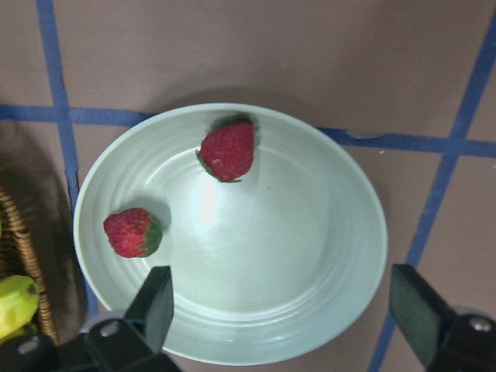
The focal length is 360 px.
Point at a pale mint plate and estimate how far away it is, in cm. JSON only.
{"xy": [294, 278], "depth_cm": 25.8}
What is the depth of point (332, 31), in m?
0.190
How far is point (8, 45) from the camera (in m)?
0.207
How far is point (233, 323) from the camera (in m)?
0.278
